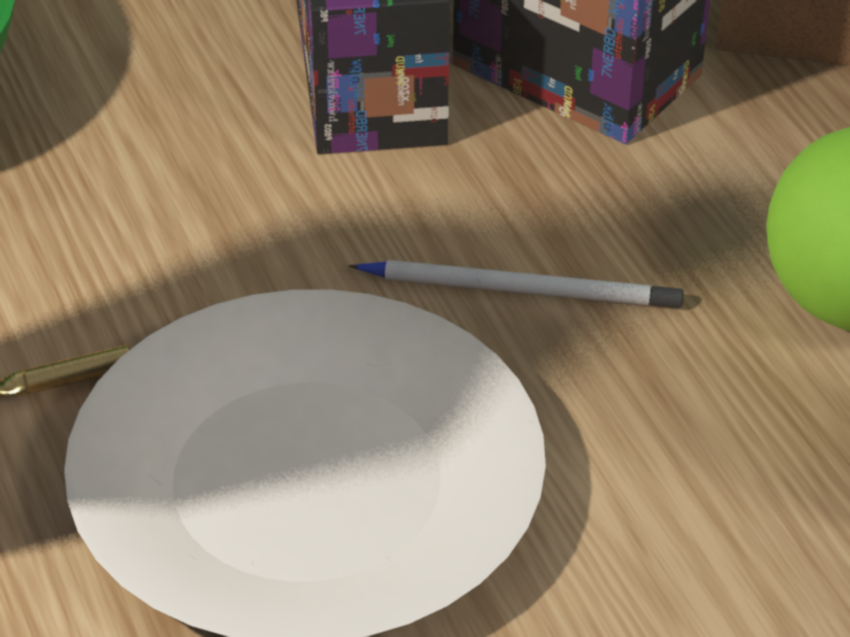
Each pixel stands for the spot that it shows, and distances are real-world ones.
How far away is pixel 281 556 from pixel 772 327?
227 mm

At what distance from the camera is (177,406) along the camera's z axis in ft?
2.773

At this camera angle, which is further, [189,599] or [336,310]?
[336,310]

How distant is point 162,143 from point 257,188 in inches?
2.07

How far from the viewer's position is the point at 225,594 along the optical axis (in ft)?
2.546

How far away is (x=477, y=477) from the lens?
2.682 feet

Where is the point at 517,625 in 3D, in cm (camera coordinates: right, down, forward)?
(3.3, 10.8, 78.1)

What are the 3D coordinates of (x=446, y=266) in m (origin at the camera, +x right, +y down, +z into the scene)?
(0.009, -0.021, 0.904)

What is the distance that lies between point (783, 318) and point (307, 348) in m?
0.192

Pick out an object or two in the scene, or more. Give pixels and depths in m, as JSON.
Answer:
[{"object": "pen", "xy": [525, 283], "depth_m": 0.898}]

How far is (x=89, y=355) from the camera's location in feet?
2.832

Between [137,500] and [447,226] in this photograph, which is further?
[447,226]

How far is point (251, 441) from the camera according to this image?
33.00 inches

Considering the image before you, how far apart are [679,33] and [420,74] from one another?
0.117 m

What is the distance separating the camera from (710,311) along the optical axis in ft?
2.942

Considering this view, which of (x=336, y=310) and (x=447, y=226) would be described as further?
(x=447, y=226)

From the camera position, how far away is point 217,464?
0.830 m

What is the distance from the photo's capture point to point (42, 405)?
85.7 centimetres
